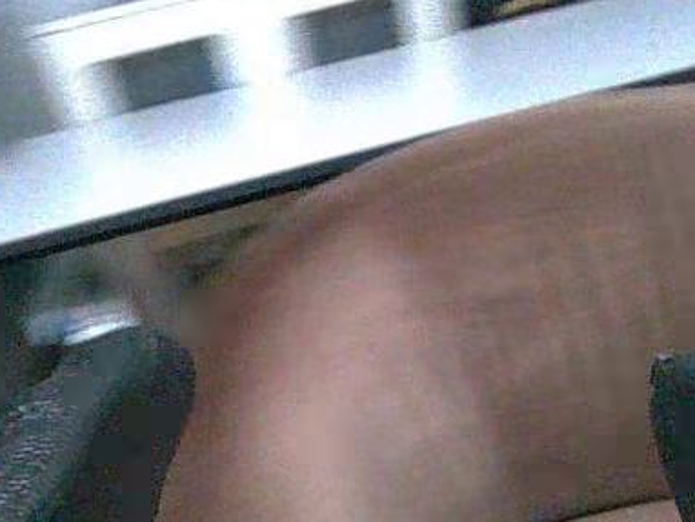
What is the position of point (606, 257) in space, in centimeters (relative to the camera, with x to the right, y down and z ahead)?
(23.8, -0.3, 67.9)

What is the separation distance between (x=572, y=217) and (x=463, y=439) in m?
0.227

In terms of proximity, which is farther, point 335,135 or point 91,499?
point 335,135

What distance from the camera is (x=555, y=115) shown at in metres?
0.750

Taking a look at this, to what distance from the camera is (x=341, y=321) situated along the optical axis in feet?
2.038

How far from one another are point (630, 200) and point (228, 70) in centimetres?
86.9

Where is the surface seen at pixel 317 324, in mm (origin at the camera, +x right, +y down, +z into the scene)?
(-24, 53, 610)

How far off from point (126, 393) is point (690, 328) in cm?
68.3

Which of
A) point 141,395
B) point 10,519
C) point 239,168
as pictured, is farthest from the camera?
point 239,168

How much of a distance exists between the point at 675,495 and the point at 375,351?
53.4 cm

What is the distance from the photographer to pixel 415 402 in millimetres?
635

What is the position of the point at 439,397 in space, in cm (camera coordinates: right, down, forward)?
(8.2, 12.0, 64.8)

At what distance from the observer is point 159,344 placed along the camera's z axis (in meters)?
0.091

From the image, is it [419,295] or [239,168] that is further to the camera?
[239,168]

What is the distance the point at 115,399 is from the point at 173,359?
19 millimetres

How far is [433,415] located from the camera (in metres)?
0.644

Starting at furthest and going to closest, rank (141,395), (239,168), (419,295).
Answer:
(239,168)
(419,295)
(141,395)

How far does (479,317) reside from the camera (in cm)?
66.6

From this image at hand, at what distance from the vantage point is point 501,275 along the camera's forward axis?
675 mm

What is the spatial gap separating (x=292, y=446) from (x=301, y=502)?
4.1 centimetres

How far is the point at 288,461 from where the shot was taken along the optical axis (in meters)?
0.536

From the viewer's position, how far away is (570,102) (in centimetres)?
76.7

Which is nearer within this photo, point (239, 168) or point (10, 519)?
point (10, 519)
